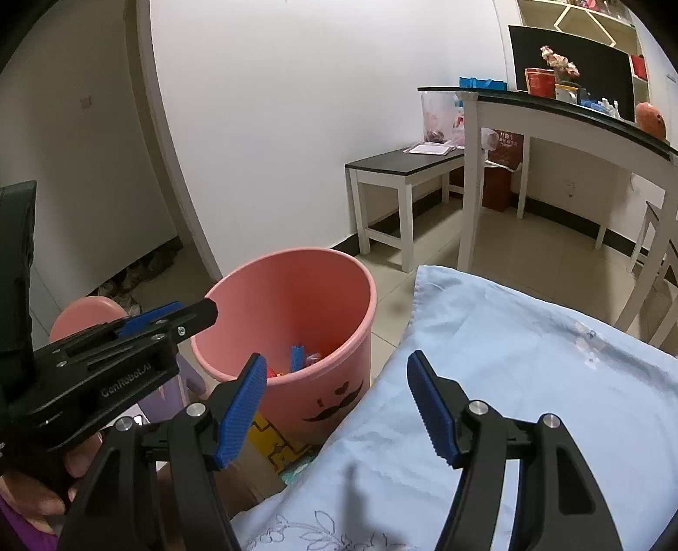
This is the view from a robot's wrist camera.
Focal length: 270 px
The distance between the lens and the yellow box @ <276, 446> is 359 mm.
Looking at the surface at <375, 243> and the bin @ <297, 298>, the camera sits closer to the bin @ <297, 298>.
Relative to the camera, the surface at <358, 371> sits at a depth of 277 mm.
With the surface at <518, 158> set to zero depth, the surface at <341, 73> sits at -378 mm.
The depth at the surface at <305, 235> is 1058 mm.
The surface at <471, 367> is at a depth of 218 mm.
